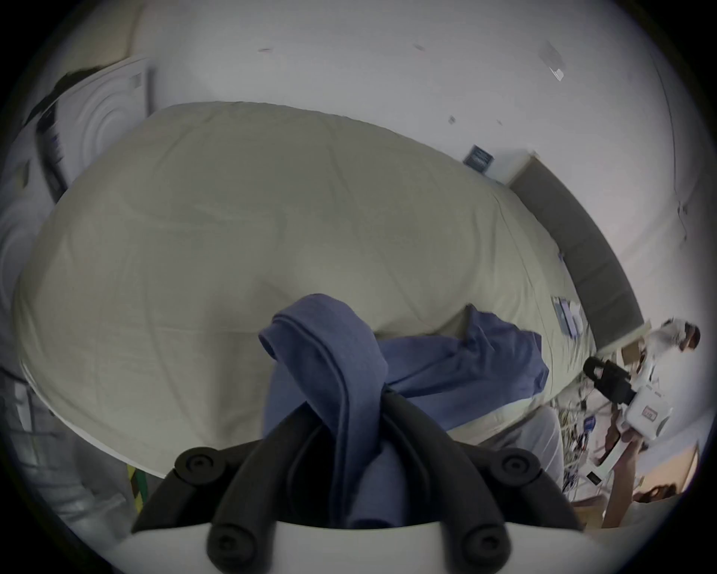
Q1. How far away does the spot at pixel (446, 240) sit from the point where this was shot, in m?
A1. The camera is 0.441m from the spot at pixel (446, 240).

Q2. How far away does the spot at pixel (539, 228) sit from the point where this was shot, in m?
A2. The camera is 0.795m from the spot at pixel (539, 228).

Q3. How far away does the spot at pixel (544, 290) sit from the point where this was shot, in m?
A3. The camera is 0.536m from the spot at pixel (544, 290).

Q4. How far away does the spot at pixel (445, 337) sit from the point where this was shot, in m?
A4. The camera is 0.280m from the spot at pixel (445, 337).

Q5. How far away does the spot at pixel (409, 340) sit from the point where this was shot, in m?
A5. The camera is 0.259m from the spot at pixel (409, 340).

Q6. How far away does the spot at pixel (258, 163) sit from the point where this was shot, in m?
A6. The camera is 0.384m from the spot at pixel (258, 163).

